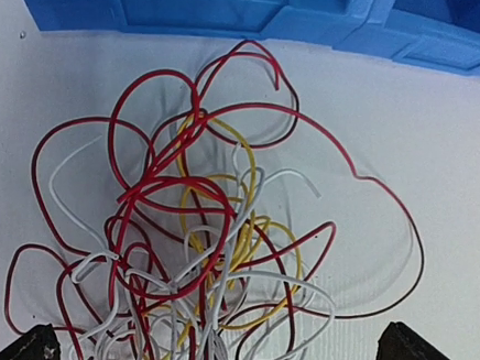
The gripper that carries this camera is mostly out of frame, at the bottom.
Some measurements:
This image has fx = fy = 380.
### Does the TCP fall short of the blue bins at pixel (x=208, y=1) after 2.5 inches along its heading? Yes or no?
Yes

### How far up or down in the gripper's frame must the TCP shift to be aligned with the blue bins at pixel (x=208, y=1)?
3.3 inches up

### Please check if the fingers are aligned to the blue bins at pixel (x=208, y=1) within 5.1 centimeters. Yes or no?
No

